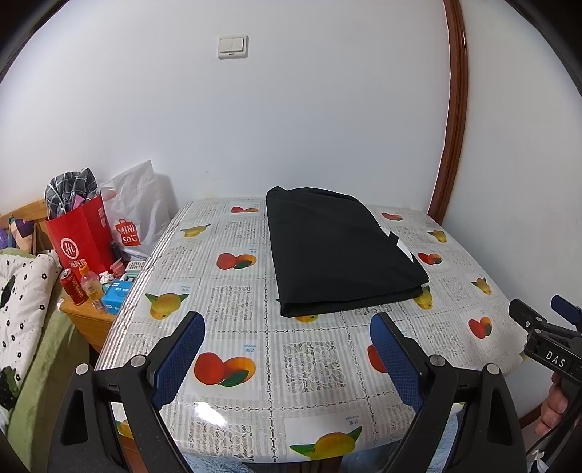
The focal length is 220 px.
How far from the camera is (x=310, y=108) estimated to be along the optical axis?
597mm

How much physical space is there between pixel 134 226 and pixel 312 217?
56.9cm

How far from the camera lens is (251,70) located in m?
0.515

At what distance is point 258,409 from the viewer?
0.212 m

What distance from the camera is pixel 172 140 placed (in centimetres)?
60.6

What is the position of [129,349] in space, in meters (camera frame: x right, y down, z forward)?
(-0.238, 0.145, 0.250)

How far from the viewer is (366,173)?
718 mm

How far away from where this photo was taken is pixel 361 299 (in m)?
0.345

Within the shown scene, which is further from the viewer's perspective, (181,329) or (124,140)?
(124,140)

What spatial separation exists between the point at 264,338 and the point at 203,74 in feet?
2.455

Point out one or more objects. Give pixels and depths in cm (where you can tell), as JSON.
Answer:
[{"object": "blue box", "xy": [116, 295], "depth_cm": 48.0}, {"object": "low wooden stand", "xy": [87, 320]}, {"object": "red can", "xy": [74, 287]}, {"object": "light switch", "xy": [232, 46]}, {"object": "white bag", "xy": [136, 215], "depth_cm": 59.2}, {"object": "red bag", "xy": [82, 237]}]

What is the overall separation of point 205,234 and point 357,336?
41.6 centimetres

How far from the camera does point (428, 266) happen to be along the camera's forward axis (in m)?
0.470

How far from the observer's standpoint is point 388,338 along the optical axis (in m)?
0.089

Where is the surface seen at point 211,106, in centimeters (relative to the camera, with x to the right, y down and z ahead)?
(-24.0, -45.5, 56.6)

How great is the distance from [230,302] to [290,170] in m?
0.504

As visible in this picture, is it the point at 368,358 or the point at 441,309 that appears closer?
the point at 368,358

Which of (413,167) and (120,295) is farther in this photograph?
(413,167)
